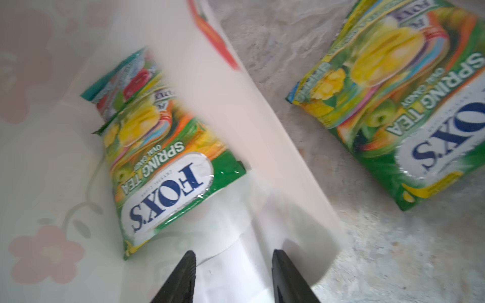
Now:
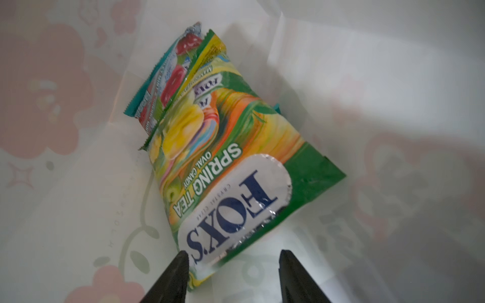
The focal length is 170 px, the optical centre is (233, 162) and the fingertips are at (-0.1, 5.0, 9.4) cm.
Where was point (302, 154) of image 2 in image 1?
[224, 156]
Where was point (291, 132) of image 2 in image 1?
[220, 141]
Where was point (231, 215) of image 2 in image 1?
[169, 193]
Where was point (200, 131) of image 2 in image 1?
[155, 128]
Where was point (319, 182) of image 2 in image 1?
[230, 175]
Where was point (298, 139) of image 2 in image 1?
[223, 146]
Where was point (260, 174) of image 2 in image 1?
[194, 165]
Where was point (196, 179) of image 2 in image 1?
[146, 164]
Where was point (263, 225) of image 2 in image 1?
[191, 201]
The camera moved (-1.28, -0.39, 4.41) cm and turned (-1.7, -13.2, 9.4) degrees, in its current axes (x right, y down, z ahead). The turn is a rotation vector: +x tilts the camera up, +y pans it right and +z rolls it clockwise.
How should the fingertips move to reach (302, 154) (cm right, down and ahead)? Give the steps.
Same point in image 1: (224, 156)
Lens distortion: small
With the camera's turn undone = (224, 156) rotated by (1.7, 13.2, -9.4) degrees = (262, 149)
Parallax in x = 262 - 302 = -40 px
Pixels from centre = 262 - 233 = 29 px
Depth = (focal length · move right - pixels from centre · move ahead) / parallax = (170 · (-1.28) - 29 · 4.41) / (-40) = (-217.6 - 127.89) / (-40) = -345.49 / (-40) = 8.6 cm
Right of the camera = (x - centre x) · depth / focal length = (302 - 233) · 8.6 / 170 = 3.5 cm
Down from the camera = (y - centre y) · depth / focal length = (154 - 162) · 8.6 / 170 = -0.4 cm
Offset = (right, down, depth) - fingertips = (3.5, -0.4, 8.6) - (-0.1, 5.0, 9.4) = (3.6, -5.4, -0.8) cm
If I closed now, would that point be between the fingertips? no
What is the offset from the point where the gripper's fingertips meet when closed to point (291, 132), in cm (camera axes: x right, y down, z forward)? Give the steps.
Same point in image 1: (220, 141)
Lens distortion: small
With the camera's turn undone = (220, 141) rotated by (1.7, 13.2, -9.4) degrees = (256, 135)
Parallax in x = 256 - 291 = -35 px
Pixels from centre = 256 - 233 = 23 px
Depth = (focal length · move right - pixels from centre · move ahead) / parallax = (170 · (-1.28) - 23 · 4.41) / (-35) = (-217.6 - 101.43) / (-35) = -319.03 / (-35) = 9.1 cm
Right of the camera = (x - centre x) · depth / focal length = (291 - 233) · 9.1 / 170 = 3.1 cm
Down from the camera = (y - centre y) · depth / focal length = (132 - 162) · 9.1 / 170 = -1.6 cm
Offset = (right, down, depth) - fingertips = (3.1, -1.6, 9.1) - (-0.1, 5.0, 9.4) = (3.2, -6.6, -0.3) cm
If I closed now, would that point be between the fingertips? no
